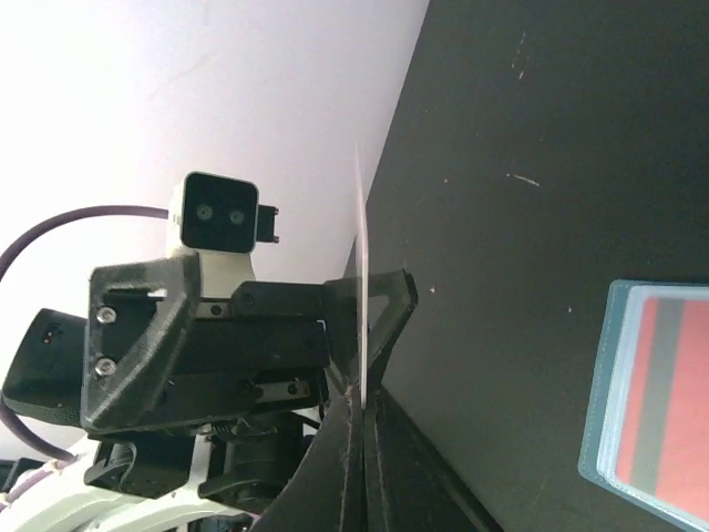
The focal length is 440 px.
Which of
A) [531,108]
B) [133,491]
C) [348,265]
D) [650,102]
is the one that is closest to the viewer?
[650,102]

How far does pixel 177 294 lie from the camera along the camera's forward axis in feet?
0.460

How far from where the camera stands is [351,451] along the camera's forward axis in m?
0.070

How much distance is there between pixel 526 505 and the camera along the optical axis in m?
0.254

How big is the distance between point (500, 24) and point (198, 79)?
39.7cm

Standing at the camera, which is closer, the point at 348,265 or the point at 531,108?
the point at 531,108

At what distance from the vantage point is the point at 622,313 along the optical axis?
22.3 centimetres

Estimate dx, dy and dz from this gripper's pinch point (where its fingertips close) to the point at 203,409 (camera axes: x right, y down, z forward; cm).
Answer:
(-6.7, 2.9, 9.3)

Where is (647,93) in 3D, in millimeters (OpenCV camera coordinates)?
(172, -101, 248)

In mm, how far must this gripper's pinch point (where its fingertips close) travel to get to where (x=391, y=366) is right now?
357

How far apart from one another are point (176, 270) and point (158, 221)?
1.703ft

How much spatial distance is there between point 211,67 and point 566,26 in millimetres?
457

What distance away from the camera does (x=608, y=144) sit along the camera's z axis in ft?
0.869

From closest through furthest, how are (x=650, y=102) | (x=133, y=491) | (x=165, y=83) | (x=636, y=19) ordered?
(x=650, y=102)
(x=636, y=19)
(x=133, y=491)
(x=165, y=83)

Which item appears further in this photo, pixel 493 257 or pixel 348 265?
pixel 348 265

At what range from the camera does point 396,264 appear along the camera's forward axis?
49.5cm

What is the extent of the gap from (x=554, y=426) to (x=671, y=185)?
0.477ft

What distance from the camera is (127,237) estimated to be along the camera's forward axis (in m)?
0.606

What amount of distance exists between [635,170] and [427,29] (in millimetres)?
448

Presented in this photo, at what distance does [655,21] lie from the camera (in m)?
0.256

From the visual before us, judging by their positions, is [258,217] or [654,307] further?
[258,217]

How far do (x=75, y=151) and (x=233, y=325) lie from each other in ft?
1.644

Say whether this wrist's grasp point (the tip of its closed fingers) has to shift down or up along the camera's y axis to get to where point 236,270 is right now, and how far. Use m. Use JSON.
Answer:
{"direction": "up", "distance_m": 0.031}

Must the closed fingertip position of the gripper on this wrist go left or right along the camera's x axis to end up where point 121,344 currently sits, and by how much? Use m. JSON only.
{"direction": "left", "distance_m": 0.094}

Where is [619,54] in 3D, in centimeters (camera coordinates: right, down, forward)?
(17.3, -13.6, 27.4)

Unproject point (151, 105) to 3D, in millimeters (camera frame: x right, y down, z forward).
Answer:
(-270, -219, 584)

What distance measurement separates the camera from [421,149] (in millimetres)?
510
